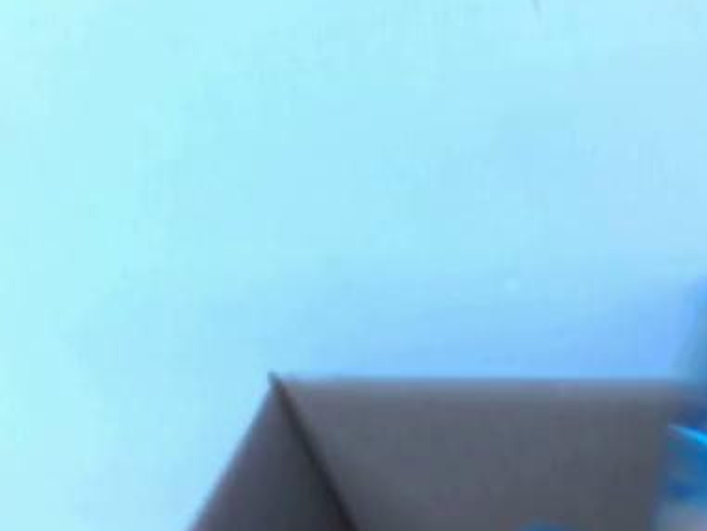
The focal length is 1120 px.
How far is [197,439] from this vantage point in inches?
16.56

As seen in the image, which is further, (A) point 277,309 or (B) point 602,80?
(A) point 277,309

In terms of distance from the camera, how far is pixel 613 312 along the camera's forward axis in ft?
0.994

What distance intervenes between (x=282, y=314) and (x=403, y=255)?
2.11 inches

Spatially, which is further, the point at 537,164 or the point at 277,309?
the point at 277,309

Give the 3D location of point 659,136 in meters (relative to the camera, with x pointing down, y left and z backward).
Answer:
(-0.029, -0.069, -0.262)

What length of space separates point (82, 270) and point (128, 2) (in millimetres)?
114

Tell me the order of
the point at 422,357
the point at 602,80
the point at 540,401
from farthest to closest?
the point at 422,357 > the point at 540,401 > the point at 602,80

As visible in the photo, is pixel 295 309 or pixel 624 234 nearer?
pixel 624 234

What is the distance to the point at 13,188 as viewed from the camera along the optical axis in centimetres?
35.2

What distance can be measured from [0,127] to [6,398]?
151mm

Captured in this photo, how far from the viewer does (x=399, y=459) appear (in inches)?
13.14

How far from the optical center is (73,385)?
42.3 centimetres

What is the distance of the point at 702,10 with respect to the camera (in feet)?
0.782

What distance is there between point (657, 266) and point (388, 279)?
7.4cm

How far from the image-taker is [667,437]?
11.45 inches

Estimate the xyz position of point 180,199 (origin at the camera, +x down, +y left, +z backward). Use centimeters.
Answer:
(-1.9, 5.1, -32.9)

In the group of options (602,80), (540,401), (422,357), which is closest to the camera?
(602,80)

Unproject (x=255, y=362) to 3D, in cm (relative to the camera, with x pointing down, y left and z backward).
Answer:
(3.3, 3.3, -37.3)

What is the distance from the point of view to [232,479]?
1.043ft

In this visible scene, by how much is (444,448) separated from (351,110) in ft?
0.337

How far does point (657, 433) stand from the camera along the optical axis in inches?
11.48

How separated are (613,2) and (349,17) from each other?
60 mm
